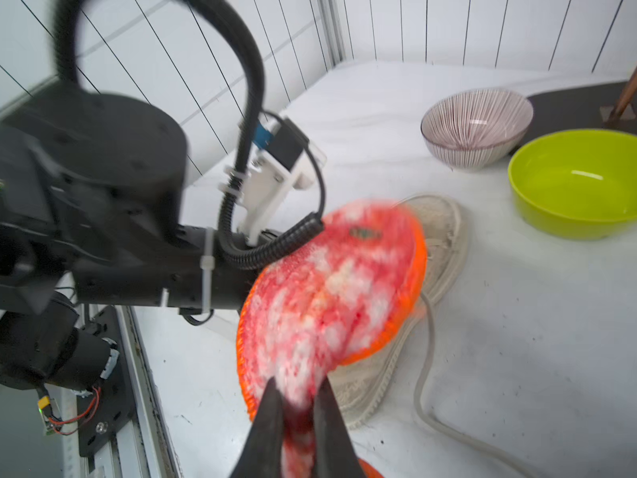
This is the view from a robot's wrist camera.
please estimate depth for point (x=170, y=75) 0.524 m
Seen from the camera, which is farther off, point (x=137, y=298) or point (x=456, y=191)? point (x=456, y=191)
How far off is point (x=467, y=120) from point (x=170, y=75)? 0.551 m
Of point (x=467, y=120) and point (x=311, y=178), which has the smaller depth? point (x=311, y=178)
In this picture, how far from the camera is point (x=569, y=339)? 0.243 m
